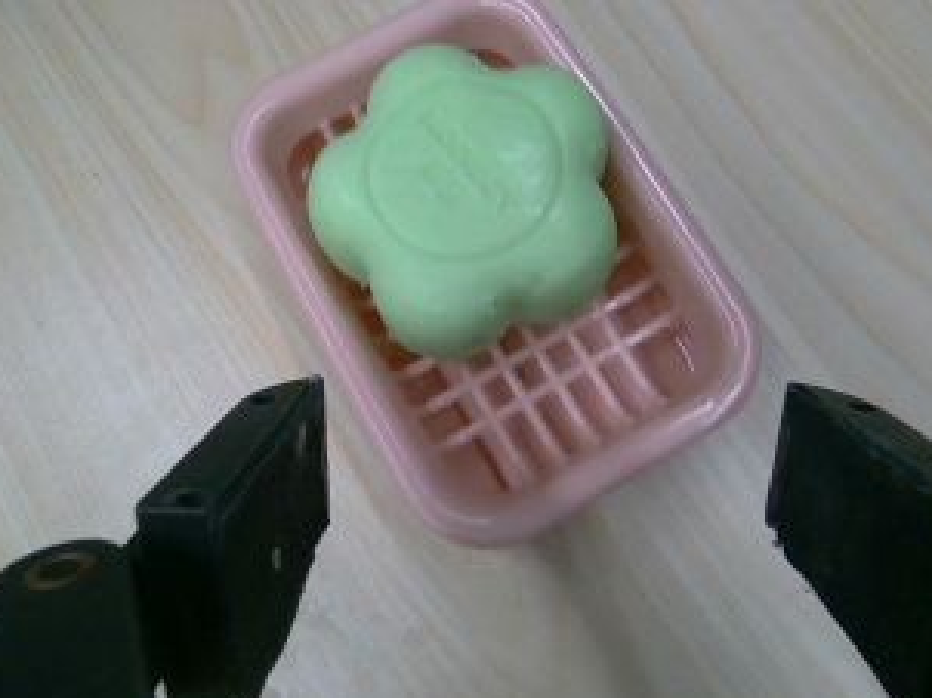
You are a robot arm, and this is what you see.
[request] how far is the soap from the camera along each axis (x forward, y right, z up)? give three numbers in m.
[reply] (0.130, -0.005, 0.034)
